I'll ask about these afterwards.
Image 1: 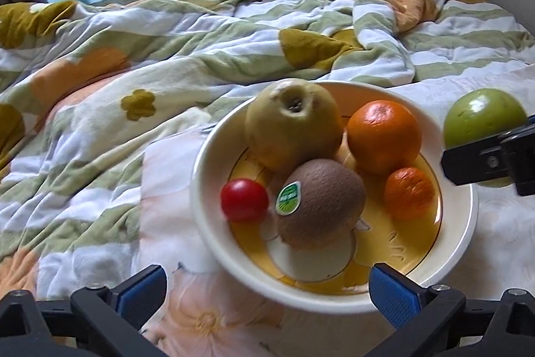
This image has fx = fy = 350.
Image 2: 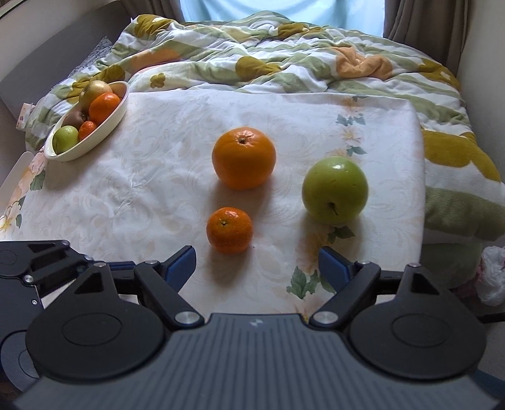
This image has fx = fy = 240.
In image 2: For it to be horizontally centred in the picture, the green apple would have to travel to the left.
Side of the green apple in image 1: right.
